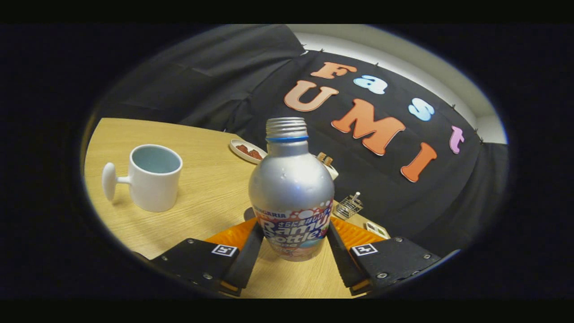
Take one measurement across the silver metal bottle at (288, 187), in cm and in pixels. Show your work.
Physical size ≈ 6.4 cm
Endpoints: (249, 181), (333, 195)
Apparent size = √((333 - 249)² + (195 - 181)²) = 85 px
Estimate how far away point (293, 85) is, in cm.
80.9
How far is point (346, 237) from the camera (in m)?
0.10
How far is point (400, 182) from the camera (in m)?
0.68
